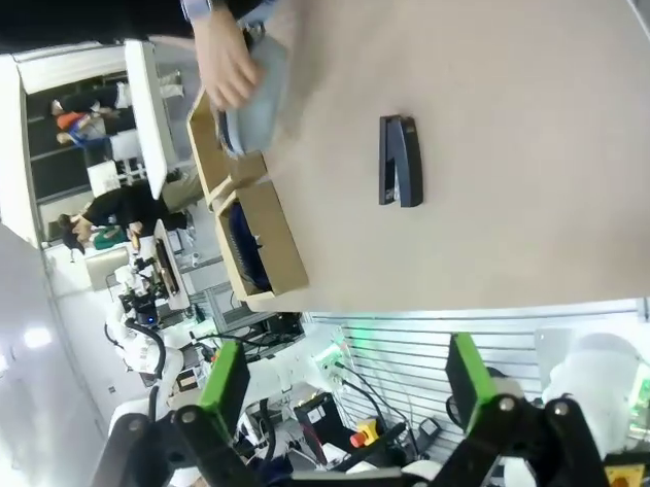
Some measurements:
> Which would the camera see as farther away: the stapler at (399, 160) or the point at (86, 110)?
The point at (86, 110)
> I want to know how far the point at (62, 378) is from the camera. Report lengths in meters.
3.431 m
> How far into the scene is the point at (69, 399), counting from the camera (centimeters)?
333.6 cm
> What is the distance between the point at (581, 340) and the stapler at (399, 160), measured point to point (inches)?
14.5 in
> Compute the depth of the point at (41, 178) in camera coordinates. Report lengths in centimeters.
419.8 cm
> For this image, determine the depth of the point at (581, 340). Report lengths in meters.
0.432 m
